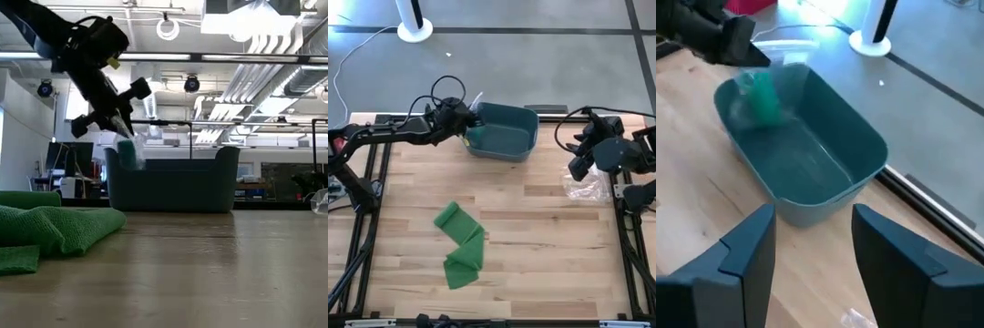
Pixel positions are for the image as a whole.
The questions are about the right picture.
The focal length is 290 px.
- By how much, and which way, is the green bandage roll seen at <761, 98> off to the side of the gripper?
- left 6 centimeters
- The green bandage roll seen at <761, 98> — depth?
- about 53 centimeters
